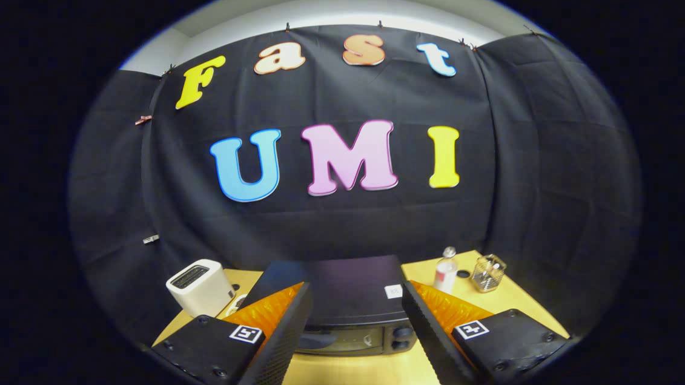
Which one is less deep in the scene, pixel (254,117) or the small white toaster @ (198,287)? The small white toaster @ (198,287), it seems.
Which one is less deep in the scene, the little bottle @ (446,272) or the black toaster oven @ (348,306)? The black toaster oven, it seems.
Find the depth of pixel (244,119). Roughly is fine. About 71 cm.
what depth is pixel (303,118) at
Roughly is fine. 73 cm, roughly.
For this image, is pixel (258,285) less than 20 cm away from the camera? no
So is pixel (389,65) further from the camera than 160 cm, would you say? no
